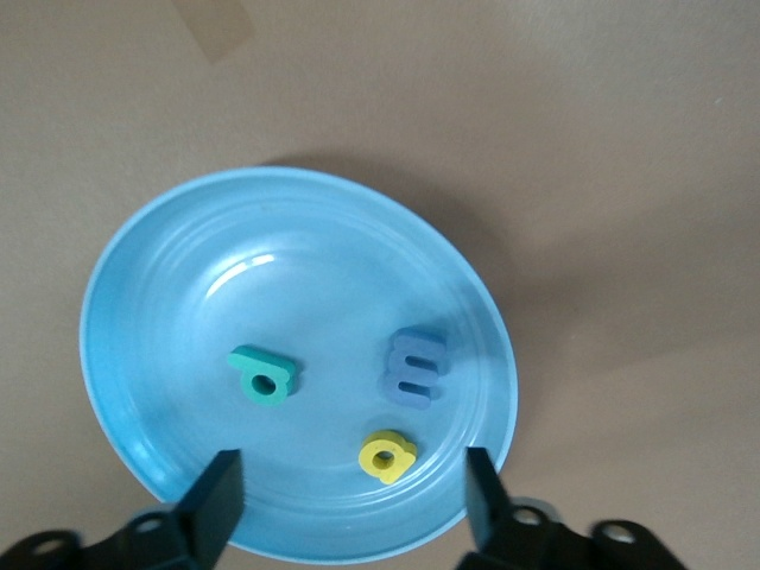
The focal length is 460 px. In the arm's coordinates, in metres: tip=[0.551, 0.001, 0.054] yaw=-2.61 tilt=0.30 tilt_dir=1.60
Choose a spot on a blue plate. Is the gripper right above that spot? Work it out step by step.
Blue plate: pixel (144, 273)
Spot straight below the gripper: (378, 382)
Error right in the picture ~ -0.104 m
Error up in the picture ~ 0.054 m
Picture right, in the arm's axes = (cos(yaw), sin(yaw)) = (cos(-2.61), sin(-2.61)) = (-0.862, -0.507)
Picture up, in the arm's axes = (-sin(yaw), cos(yaw)) = (0.507, -0.862)
Move = error right * picture right + error up * picture up = -0.104 * (-0.862, -0.507) + 0.054 * (0.507, -0.862) = (0.117, 0.006) m
Goal = tip + move = (0.551, 0.001) + (0.117, 0.006) = (0.668, 0.007) m
Length of the move = sqrt(0.117**2 + 0.006**2) = 0.117 m
Lined up (within 0.02 m)? 0.117 >= 0.02, so no
